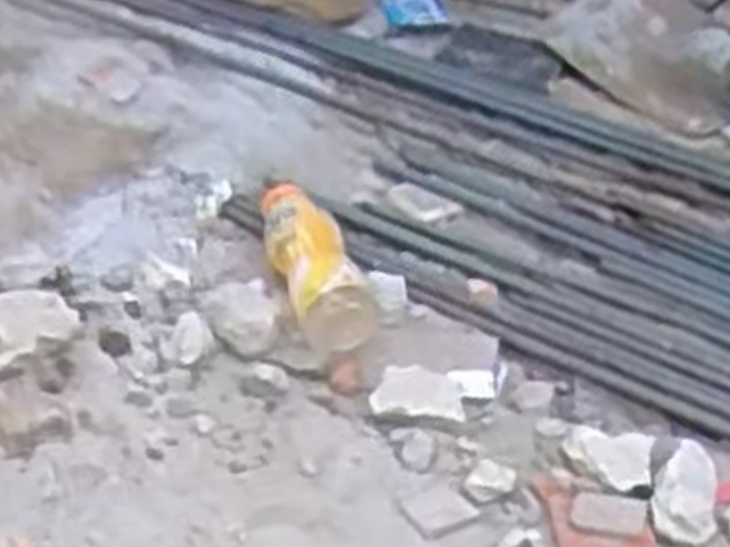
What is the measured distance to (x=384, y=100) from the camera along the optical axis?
4.124 ft

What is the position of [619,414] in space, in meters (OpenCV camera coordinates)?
(0.182, 0.101, 0.985)

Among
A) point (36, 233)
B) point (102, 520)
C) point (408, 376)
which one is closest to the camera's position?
point (102, 520)

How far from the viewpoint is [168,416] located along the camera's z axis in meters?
0.925

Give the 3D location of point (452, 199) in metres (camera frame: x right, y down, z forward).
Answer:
(0.074, -0.063, 1.166)

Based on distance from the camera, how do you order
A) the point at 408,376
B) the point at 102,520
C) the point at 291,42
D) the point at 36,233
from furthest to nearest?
the point at 291,42
the point at 36,233
the point at 408,376
the point at 102,520

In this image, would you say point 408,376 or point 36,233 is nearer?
point 408,376

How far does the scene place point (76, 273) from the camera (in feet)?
3.398

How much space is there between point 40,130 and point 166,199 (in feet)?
0.601

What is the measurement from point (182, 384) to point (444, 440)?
18.8cm

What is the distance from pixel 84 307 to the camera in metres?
0.998

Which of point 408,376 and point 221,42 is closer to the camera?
point 408,376

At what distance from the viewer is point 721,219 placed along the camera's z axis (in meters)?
1.144

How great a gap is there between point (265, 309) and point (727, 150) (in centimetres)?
46.2

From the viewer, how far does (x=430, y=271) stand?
3.571 ft

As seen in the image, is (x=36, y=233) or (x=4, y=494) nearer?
(x=4, y=494)

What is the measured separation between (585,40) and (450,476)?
0.573 m

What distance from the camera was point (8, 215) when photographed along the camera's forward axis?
110.7cm

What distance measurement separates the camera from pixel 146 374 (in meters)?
0.962

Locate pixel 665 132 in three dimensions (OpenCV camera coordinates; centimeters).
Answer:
(27.1, -12.8, 124.7)

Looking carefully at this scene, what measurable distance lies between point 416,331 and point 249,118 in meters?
0.301

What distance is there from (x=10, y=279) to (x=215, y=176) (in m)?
0.199

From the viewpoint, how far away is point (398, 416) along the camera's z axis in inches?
37.77
